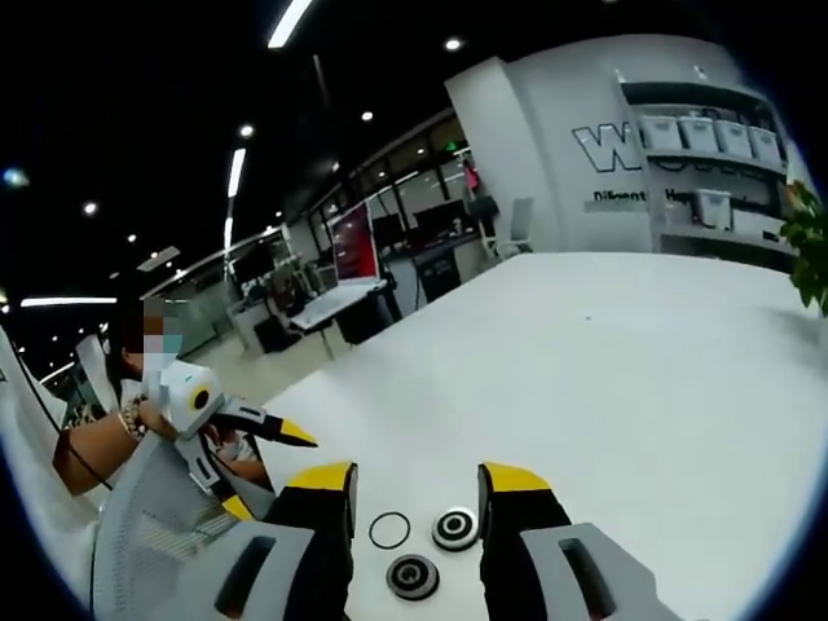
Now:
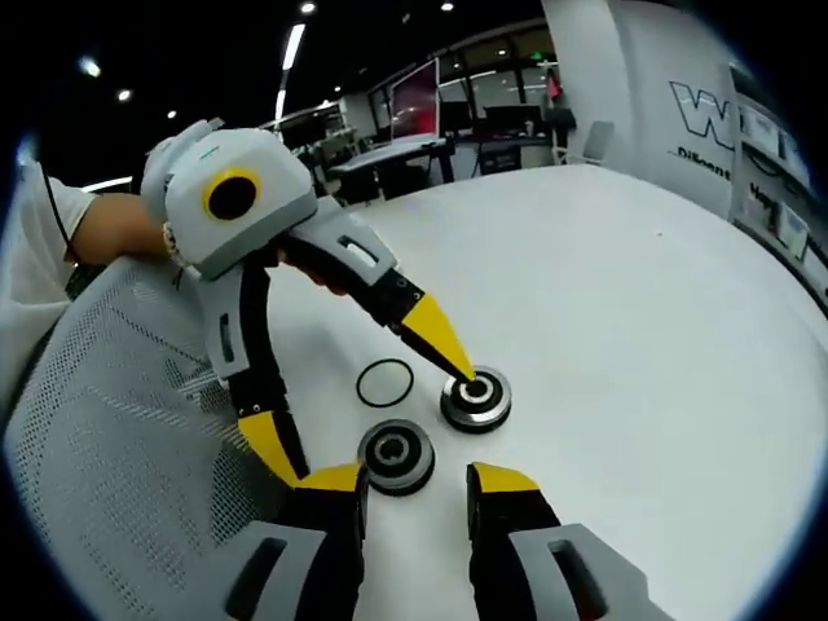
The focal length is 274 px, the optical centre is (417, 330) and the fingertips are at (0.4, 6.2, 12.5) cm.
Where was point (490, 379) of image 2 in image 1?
[462, 516]
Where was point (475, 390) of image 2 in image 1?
[453, 525]
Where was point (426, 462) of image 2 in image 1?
[433, 577]
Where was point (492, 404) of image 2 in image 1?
[467, 531]
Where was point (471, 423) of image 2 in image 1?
[457, 544]
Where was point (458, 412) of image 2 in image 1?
[446, 540]
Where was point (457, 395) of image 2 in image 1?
[442, 529]
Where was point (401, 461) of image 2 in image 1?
[416, 580]
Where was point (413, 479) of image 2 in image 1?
[426, 589]
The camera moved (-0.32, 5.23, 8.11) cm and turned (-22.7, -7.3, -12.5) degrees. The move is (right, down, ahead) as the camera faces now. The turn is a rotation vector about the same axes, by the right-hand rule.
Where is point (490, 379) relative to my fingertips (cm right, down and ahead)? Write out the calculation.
In image 1: (462, 516)
Lens distortion: too large to triangulate
Depth by eye ≈ 16.2 cm
Right of the camera ≈ 4.5 cm
Down from the camera ≈ 3.0 cm
Offset = (right, down, depth) − fingertips = (4.5, 3.0, 16.2) − (0.4, 6.2, 12.5) = (4.1, -3.2, 3.7) cm
Would the fingertips close on that exact spot? no
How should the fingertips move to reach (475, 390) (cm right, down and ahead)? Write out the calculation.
In image 1: (453, 525)
Lens distortion: too large to triangulate
Depth by eye ≈ 15.9 cm
Right of the camera ≈ 3.5 cm
Down from the camera ≈ 3.6 cm
Offset = (right, down, depth) − fingertips = (3.5, 3.6, 15.9) − (0.4, 6.2, 12.5) = (3.1, -2.6, 3.4) cm
Would the fingertips close on that exact spot? no
